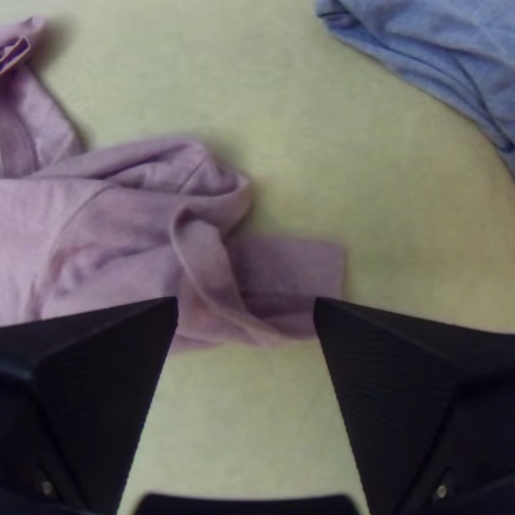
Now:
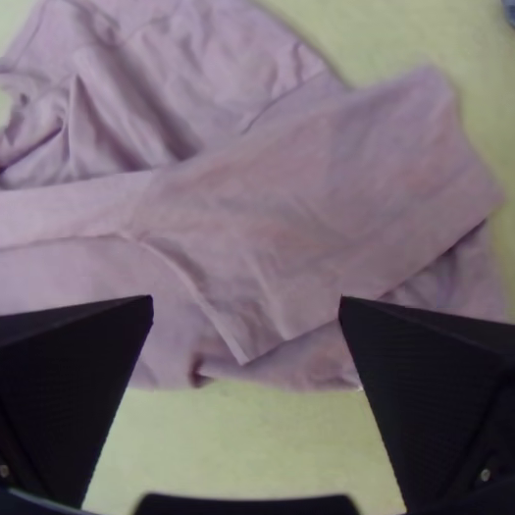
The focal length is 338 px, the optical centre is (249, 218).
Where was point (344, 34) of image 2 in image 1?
[122, 88]
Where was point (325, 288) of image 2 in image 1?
hidden
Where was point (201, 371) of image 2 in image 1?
hidden
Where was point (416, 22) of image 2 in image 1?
[203, 58]
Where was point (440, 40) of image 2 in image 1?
[227, 74]
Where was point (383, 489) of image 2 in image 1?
out of view
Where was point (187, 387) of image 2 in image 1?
out of view
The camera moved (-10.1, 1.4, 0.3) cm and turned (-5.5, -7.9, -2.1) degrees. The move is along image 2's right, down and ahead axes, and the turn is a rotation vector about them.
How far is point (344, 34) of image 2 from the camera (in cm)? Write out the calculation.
Same point in image 1: (122, 88)
Lens distortion: too large to triangulate
Estimated depth ≈ 16.9 cm
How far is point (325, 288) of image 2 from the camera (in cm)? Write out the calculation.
Same point in image 1: hidden, so can't triangulate
Estimated depth ≈ 15.4 cm
